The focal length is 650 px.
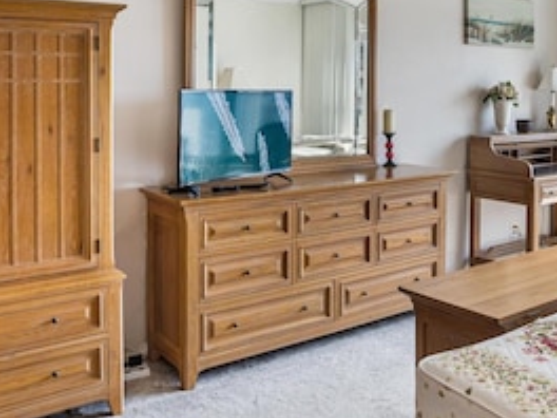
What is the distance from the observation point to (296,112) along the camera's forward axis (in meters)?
3.80

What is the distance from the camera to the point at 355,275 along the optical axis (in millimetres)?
3593

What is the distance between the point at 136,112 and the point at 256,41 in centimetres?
75

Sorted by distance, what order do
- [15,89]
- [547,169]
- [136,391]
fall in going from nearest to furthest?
[15,89] → [136,391] → [547,169]

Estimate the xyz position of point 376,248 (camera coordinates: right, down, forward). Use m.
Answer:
(0.56, 0.21, 3.64)

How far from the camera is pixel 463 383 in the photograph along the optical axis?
1612 millimetres

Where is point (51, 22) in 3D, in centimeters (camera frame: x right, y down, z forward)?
(-86, -74, 269)

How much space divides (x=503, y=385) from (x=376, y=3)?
2.95 meters

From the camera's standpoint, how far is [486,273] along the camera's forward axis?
2.70 meters

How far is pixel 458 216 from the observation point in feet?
15.1

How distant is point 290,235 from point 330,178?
504mm

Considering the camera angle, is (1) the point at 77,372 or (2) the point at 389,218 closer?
(1) the point at 77,372

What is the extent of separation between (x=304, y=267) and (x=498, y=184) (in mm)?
1699

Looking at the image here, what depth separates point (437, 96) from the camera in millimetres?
4365

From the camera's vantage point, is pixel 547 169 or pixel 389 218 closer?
pixel 389 218

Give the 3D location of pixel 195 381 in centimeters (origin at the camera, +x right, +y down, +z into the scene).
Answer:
(-35, 76, 321)

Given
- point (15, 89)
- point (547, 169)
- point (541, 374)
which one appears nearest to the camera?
point (541, 374)

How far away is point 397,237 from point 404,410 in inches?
43.4

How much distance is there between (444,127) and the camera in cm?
444

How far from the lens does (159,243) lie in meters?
3.42

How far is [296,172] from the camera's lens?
3.82 meters

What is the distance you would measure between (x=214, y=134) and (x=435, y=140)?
1.80m

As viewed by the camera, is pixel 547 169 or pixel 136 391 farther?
pixel 547 169
